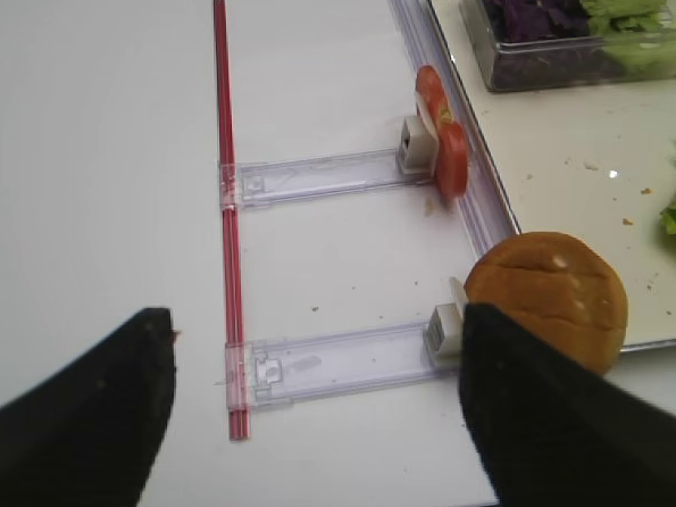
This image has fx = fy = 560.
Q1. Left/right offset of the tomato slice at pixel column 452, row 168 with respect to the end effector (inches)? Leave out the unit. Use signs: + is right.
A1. 3.5

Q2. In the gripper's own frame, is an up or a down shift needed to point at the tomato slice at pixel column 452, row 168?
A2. down

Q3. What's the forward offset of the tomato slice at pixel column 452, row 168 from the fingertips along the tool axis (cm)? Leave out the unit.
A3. 23.2

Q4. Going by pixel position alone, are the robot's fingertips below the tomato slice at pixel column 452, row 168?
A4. yes

